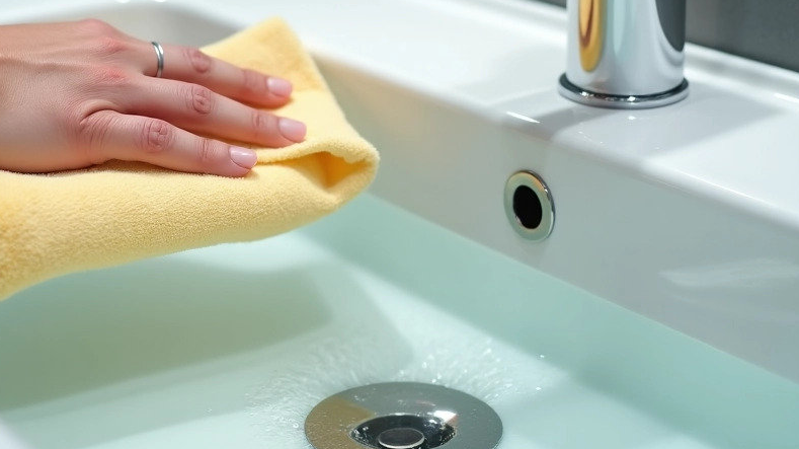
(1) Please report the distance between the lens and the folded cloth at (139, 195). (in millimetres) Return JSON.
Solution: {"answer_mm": 808}
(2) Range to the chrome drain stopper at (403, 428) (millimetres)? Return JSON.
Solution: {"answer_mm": 808}
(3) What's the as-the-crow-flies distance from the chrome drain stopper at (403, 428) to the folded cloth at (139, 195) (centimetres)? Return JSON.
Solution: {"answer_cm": 14.2}
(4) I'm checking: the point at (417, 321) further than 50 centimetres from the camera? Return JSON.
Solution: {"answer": true}
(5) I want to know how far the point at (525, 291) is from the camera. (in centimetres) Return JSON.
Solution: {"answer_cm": 88.1}
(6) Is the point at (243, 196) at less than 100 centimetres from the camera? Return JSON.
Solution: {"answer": true}
